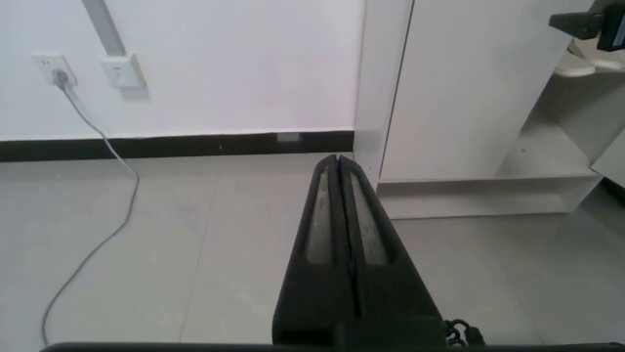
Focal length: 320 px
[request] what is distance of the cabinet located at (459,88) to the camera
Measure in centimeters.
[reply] The camera is 47.0 cm from the cabinet located at (459,88).
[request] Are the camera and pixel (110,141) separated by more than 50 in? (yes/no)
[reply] No
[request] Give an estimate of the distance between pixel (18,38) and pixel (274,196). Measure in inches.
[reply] It's about 23.6 in.
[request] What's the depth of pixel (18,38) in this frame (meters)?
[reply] Maybe 0.630 m.
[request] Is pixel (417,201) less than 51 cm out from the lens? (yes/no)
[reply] No
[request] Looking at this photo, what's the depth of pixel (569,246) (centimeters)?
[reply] Estimated at 66.9 cm.
